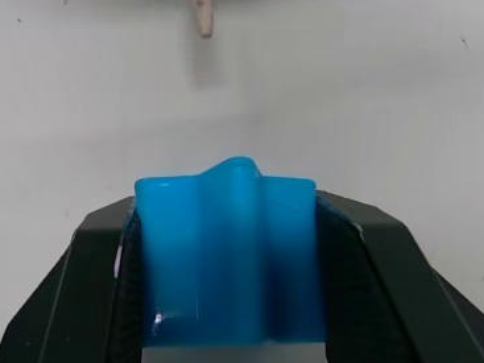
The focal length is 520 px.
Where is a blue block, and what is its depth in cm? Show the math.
Location: (231, 251)
Endpoints: (223, 162), (234, 345)
Size in pixels = √((234 - 223)² + (345 - 162)²) = 183 px
Physical size ≈ 2.9 cm
Depth = focal length × physical size / size in pixels = 520 × 2.9 / 183 = 8.2 cm
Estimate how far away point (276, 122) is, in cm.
11.9
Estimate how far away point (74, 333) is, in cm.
6.2
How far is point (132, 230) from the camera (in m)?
0.081
